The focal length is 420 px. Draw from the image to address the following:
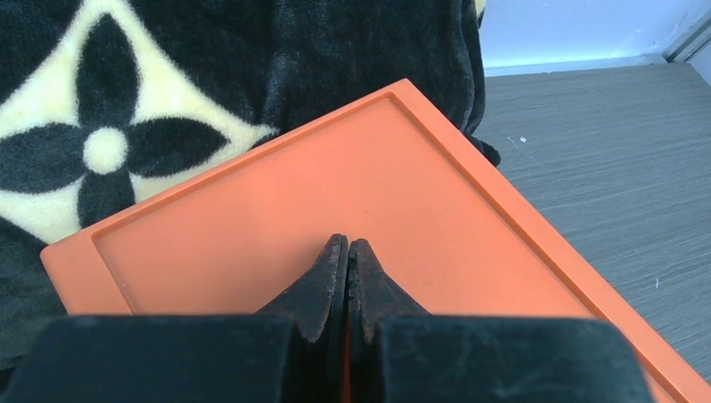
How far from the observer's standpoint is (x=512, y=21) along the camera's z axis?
1.687 ft

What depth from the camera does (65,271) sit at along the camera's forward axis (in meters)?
0.127

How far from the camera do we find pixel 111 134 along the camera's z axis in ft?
0.632

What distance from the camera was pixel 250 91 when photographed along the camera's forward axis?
0.700ft

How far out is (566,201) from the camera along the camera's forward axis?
473 mm

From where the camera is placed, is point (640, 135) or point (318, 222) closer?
point (318, 222)

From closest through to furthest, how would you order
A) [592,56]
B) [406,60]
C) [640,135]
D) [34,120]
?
[34,120], [406,60], [640,135], [592,56]

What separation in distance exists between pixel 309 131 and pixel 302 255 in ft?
0.175

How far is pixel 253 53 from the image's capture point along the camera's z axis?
20.8cm

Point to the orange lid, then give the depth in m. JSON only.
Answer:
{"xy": [279, 205], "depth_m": 0.156}

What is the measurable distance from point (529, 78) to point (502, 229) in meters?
0.470

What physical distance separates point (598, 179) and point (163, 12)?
1.621ft

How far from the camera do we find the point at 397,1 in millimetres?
231

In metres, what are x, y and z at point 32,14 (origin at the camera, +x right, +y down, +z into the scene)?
(-0.137, -0.079, 0.172)

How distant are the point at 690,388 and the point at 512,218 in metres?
0.084

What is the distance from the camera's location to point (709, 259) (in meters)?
0.472

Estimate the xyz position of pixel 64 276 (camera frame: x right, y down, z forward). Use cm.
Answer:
(-9.0, 2.3, 12.6)

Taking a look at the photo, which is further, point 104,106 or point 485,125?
point 485,125
